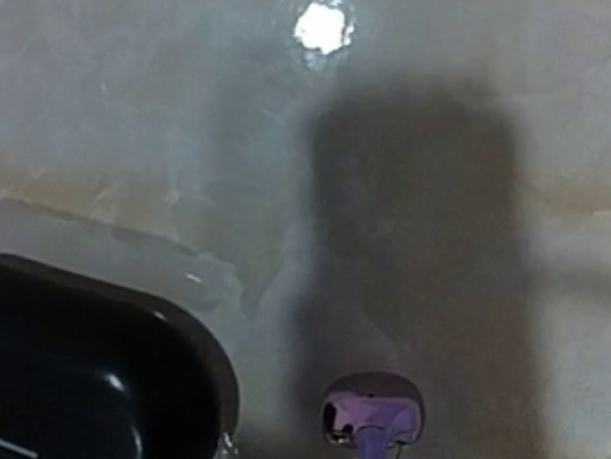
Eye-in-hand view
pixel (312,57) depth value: 10.2cm
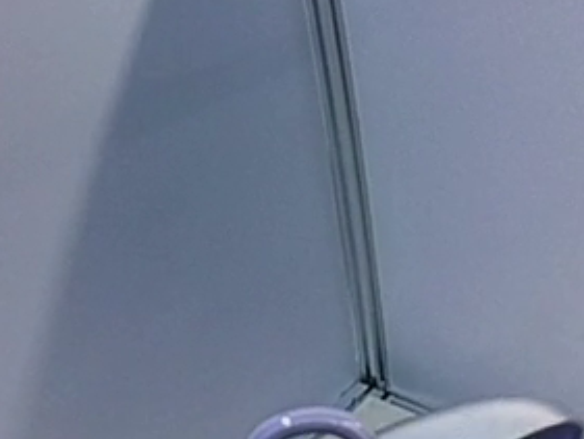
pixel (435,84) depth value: 78.2cm
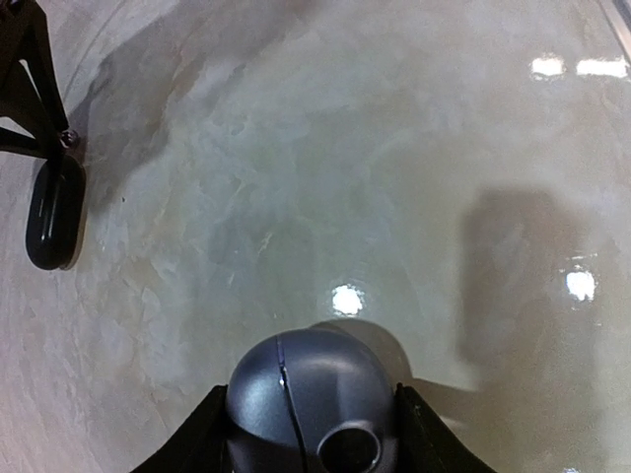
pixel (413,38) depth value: 11.2cm
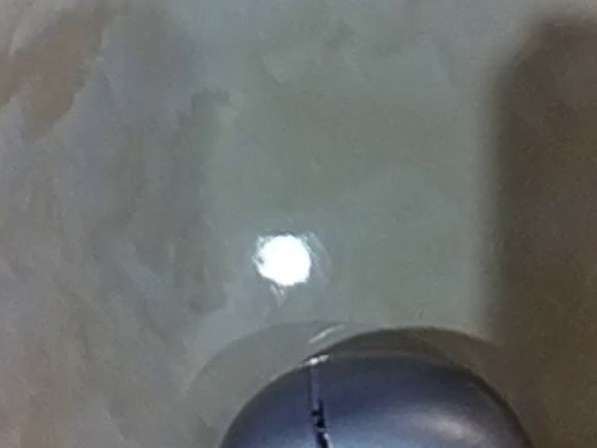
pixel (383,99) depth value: 10.2cm
